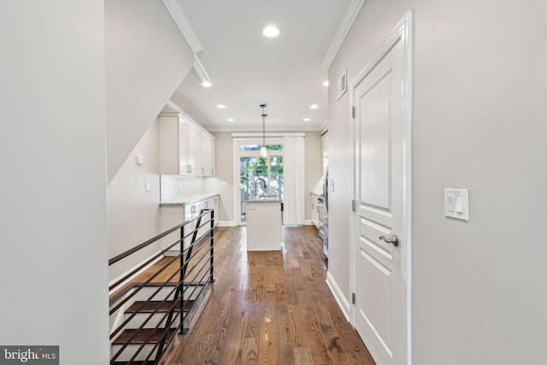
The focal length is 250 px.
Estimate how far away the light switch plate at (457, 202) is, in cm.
98.0
